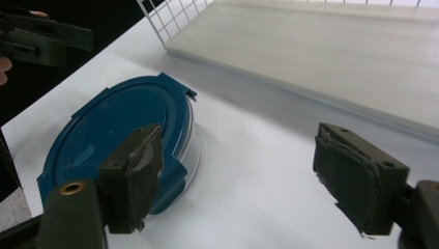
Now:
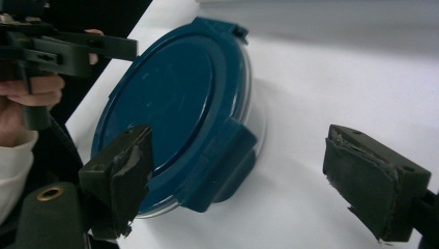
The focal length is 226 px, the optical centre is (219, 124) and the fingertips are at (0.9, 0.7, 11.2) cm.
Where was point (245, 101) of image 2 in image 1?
[185, 142]
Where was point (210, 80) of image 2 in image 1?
[163, 122]
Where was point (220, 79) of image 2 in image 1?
[170, 123]
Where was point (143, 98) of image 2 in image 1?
[105, 125]
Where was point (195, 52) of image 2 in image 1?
[155, 99]
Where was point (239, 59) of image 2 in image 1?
[186, 111]
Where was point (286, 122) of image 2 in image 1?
[214, 163]
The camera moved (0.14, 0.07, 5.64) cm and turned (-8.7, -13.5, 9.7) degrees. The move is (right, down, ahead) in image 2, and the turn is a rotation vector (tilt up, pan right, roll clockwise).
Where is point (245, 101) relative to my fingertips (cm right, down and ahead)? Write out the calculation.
In image 1: (185, 142)
Lens distortion: small
Without the rotation = (185, 142) rotated by (8.7, 13.5, -9.7) degrees = (239, 109)
Parallax in y = 109 − 101 = 8 px, too small to triangulate
Estimated depth ≈ 12.2 cm
Right of the camera = (x − centre x) × depth / focal length = (245 − 219) × 12.2 / 226 = 1.4 cm
Down from the camera = (y − centre y) × depth / focal length = (101 − 124) × 12.2 / 226 = -1.2 cm
Offset = (right, down, depth) − fingertips = (1.4, -1.2, 12.2) − (0.9, 0.7, 11.2) = (0.5, -1.9, 1.0) cm
Would closing now pinch that exact spot? maybe
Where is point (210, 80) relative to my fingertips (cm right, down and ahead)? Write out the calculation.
In image 1: (163, 122)
Lens distortion: small
Without the rotation = (163, 122) rotated by (8.7, 13.5, -9.7) degrees = (214, 93)
Parallax in y = 93 − 80 = 13 px
Pixels from centre = 93 − 124 = -31 px
Depth = (focal length × move down − pixels from centre × move ahead) / parallax = (226 × 0.07 − (-31) × 5.64) / 13 = (15.82 − (-174.84)) / 13 = 190.66 / 13 = 14.7 cm
Right of the camera = (x − centre x) × depth / focal length = (210 − 219) × 14.7 / 226 = -0.6 cm
Down from the camera = (y − centre y) × depth / focal length = (80 − 124) × 14.7 / 226 = -2.9 cm
Offset = (right, down, depth) − fingertips = (-0.6, -2.9, 14.7) − (0.9, 0.7, 11.2) = (-1.5, -3.6, 3.5) cm
Would closing now pinch that exact spot? no
